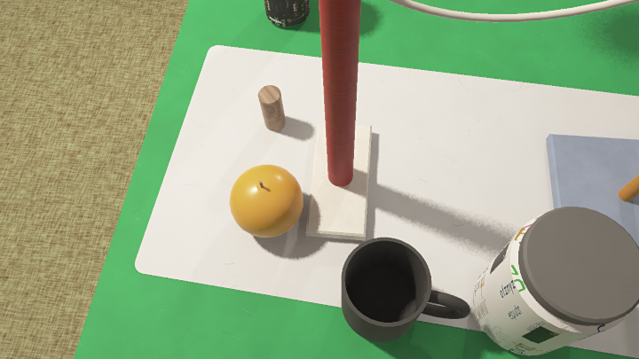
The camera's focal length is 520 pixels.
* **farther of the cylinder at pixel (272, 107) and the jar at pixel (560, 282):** cylinder
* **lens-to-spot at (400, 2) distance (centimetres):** 30
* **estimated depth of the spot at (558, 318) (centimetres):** 34
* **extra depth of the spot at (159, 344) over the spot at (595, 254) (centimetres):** 12
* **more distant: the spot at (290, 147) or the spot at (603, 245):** spot at (290, 147)
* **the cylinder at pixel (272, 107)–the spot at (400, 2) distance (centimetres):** 24
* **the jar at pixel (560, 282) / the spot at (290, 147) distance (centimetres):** 30
